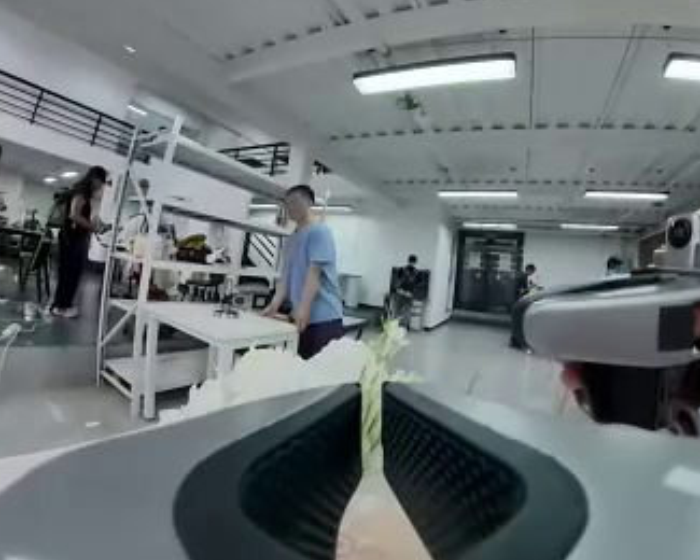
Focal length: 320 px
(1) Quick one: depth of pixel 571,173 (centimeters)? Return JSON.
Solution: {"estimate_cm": 399.1}
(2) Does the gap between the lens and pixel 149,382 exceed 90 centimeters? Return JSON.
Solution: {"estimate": true}
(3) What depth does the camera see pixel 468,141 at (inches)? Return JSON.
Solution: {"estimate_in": 139.4}
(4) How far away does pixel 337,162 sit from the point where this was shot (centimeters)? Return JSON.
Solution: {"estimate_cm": 425.5}
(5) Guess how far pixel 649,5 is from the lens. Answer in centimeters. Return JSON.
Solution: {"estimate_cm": 101.0}
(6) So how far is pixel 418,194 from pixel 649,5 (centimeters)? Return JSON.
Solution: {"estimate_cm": 358.9}
